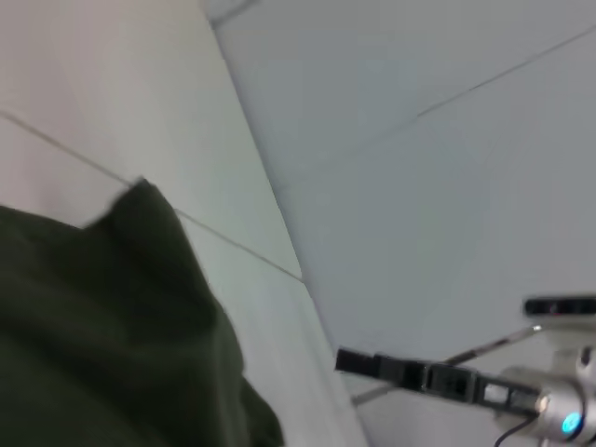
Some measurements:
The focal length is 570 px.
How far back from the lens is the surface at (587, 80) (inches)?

about 34.1 inches

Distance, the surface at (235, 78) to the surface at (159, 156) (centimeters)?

about 54.5 centimeters

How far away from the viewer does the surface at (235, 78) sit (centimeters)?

about 109.7 centimeters

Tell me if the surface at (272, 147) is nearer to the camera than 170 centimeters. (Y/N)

Y

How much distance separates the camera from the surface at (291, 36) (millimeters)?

about 1075 millimeters

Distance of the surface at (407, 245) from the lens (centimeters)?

about 91.0 centimeters

